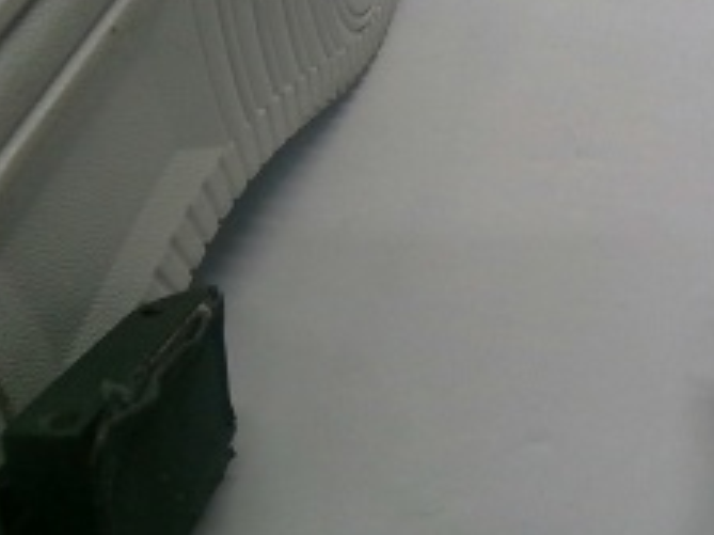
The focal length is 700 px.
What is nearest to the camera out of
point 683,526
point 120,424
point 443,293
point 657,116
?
point 120,424

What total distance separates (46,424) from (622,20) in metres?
0.159

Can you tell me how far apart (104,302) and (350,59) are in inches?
3.30

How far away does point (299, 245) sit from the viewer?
0.438 feet

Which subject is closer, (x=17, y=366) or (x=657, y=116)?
(x=17, y=366)

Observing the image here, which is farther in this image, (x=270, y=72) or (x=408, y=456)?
(x=270, y=72)

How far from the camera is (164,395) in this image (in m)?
0.071

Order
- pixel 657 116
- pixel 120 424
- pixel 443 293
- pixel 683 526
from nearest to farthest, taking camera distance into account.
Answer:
1. pixel 120 424
2. pixel 683 526
3. pixel 443 293
4. pixel 657 116

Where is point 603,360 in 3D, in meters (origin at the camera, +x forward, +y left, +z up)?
(0.108, -0.040, -0.015)

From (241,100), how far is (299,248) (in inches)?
1.14

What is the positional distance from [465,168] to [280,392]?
60 mm

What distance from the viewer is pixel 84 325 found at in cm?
9.2

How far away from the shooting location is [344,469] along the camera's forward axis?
0.103 metres

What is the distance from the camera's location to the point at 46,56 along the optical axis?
0.260 ft

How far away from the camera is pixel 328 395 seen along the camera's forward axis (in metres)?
0.111

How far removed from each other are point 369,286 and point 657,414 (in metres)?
0.053

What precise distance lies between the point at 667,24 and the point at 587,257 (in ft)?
0.263

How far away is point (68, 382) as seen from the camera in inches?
2.67

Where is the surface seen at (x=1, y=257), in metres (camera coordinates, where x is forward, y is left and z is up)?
(0.079, 0.038, 0.001)

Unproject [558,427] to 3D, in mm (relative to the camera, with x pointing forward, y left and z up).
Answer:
(102, -30, -24)

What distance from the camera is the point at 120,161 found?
3.79 inches

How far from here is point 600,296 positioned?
0.380 feet

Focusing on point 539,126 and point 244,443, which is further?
point 539,126
